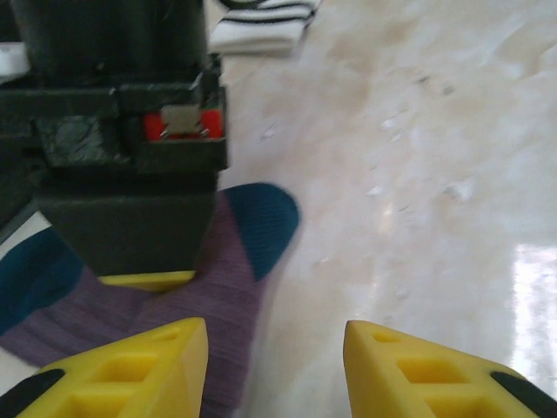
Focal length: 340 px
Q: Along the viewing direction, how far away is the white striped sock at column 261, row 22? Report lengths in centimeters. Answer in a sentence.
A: The estimated depth of the white striped sock at column 261, row 22 from the camera is 26.5 centimeters.
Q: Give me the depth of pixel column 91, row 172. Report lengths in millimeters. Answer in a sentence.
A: From the lens, pixel column 91, row 172 is about 112 millimeters away.
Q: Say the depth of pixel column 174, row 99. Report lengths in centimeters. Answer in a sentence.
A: The depth of pixel column 174, row 99 is 8.2 centimeters.
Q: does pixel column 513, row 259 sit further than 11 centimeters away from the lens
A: Yes.
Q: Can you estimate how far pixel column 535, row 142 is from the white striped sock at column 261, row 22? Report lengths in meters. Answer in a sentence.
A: The 3D distance between the white striped sock at column 261, row 22 and pixel column 535, row 142 comes to 0.204 meters.
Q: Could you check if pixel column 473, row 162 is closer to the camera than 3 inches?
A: No.
